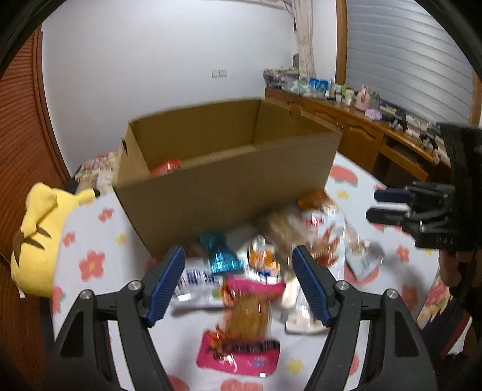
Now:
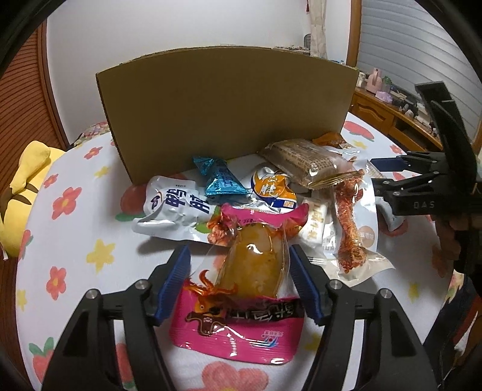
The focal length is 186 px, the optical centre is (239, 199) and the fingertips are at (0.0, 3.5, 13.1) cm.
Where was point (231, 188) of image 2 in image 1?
[230, 264]
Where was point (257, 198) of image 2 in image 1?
[251, 270]
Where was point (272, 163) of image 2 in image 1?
[264, 234]
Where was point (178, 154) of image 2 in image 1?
[186, 230]
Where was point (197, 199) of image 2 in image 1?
[208, 276]
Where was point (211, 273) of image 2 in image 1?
[222, 324]
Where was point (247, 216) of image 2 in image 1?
[244, 286]
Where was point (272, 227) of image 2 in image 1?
[261, 296]
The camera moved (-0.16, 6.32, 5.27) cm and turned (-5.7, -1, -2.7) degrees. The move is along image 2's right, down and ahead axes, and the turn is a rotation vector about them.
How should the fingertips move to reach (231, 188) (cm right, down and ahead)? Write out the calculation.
Match in image 1: (230, 264)
Lens distortion: too large to triangulate
Depth: about 15.1 cm
Right of the camera = (x - centre x) * depth / focal length = (231 - 239) * 15.1 / 186 = -0.6 cm
Down from the camera = (y - centre y) * depth / focal length = (188 - 199) * 15.1 / 186 = -0.9 cm
Offset = (right, down, depth) - fingertips = (-0.6, -0.9, 15.1) - (0.0, 3.5, 13.1) = (-0.6, -4.4, 2.0) cm
Is that point where the fingertips would close? no
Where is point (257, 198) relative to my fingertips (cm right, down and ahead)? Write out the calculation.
Match in image 1: (251, 270)
Lens distortion: too large to triangulate
Depth: about 15.6 cm
Right of the camera = (x - centre x) * depth / focal length = (257 - 239) * 15.6 / 186 = 1.5 cm
Down from the camera = (y - centre y) * depth / focal length = (198 - 199) * 15.6 / 186 = -0.1 cm
Offset = (right, down, depth) - fingertips = (1.5, -0.1, 15.6) - (0.0, 3.5, 13.1) = (1.5, -3.6, 2.5) cm
Is that point where the fingertips would close? no
